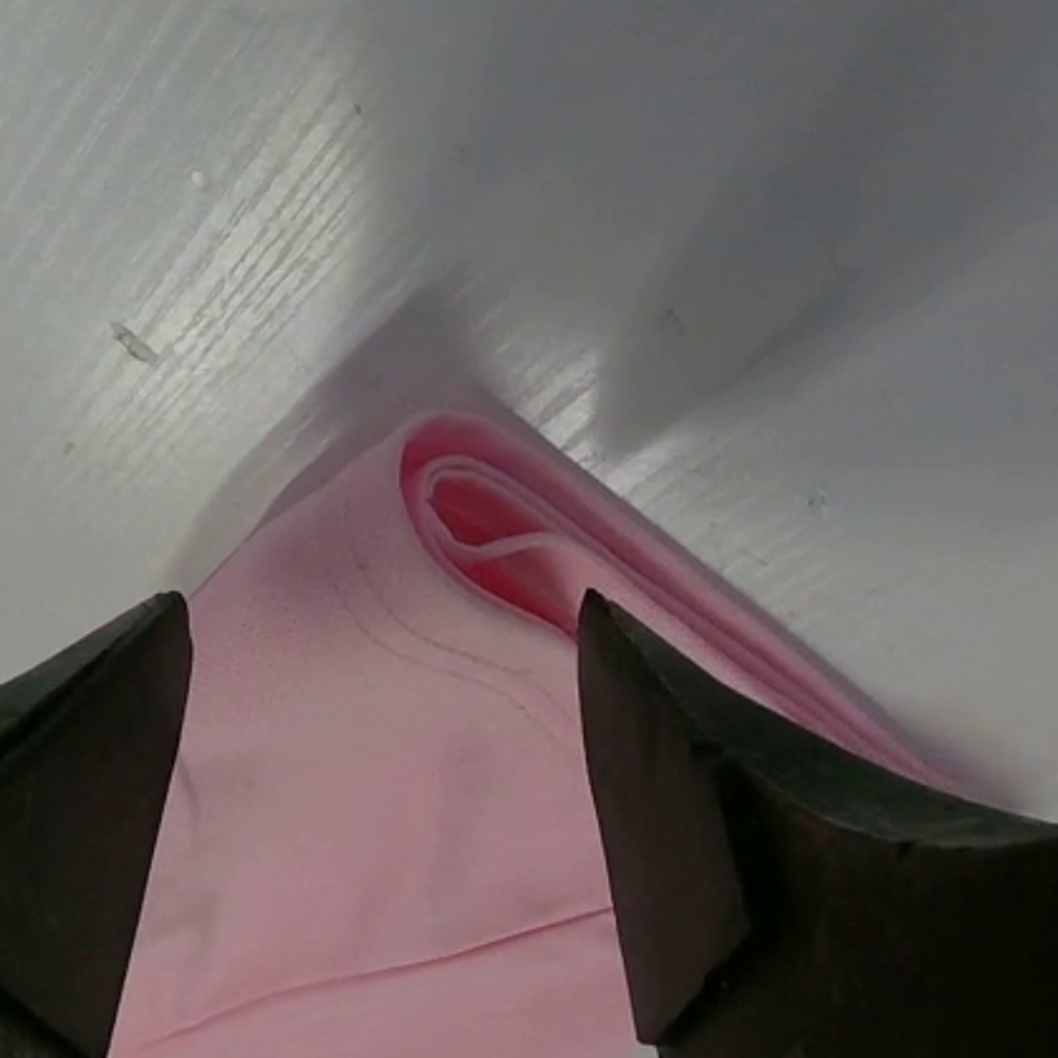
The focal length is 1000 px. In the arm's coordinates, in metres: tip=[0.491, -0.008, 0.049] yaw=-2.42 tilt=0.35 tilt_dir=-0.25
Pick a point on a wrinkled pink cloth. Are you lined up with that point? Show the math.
Wrinkled pink cloth: pixel (380, 912)
Where the gripper would land: (414, 527)
Offset right in the image ≈ -0.011 m
Offset up in the image ≈ -0.126 m
Image right, in the arm's axes = (cos(yaw), sin(yaw)) = (cos(-2.42), sin(-2.42)) = (-0.751, -0.661)
Image up, in the arm's axes = (-sin(yaw), cos(yaw)) = (0.661, -0.751)
Move = offset right * image right + offset up * image up = -0.011 * (-0.751, -0.661) + (-0.126) * (0.661, -0.751) = (-0.075, 0.102) m
Goal = tip + move = (0.491, -0.008) + (-0.075, 0.102) = (0.416, 0.094) m
Distance to move = sqrt((-0.075)^2 + 0.102^2) = 0.127 m
Lined up (within 0.02 m)? 0.127 >= 0.02, so no
